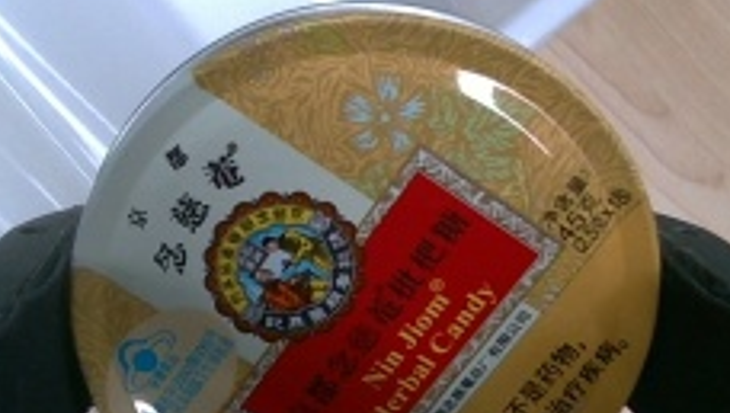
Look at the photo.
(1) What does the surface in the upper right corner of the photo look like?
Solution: Light brown wood
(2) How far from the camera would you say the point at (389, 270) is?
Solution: 7 cm
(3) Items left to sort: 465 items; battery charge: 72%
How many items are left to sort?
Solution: There are 465 items left to sort.
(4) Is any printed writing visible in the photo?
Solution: Yes, printed writing is visible.
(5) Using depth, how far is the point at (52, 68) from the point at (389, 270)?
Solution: 22 cm
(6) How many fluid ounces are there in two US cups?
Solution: 16 US fluid ounces
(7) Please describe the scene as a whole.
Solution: A round, mostly gold tin labelled Nin Jiom Herbal Candy fills much of the view, with a red panel, a circular emblem and a floral design on its lid. Dark shapes are visible at the left and right edges. Behind the tin are a pale, shiny area and a light wooden surface.
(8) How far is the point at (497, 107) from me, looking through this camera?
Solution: 7 cm
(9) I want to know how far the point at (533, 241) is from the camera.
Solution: 7 cm
